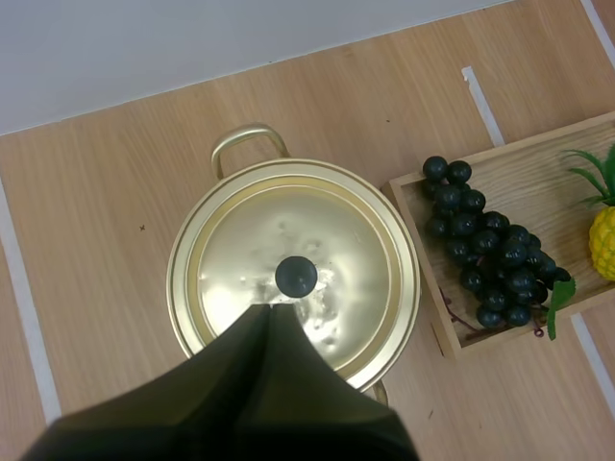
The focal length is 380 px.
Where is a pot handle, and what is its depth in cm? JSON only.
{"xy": [246, 132], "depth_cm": 25.0}
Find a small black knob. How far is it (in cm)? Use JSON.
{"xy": [295, 273], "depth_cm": 23.0}
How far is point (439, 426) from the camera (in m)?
0.32
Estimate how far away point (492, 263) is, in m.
0.30
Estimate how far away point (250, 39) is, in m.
0.32
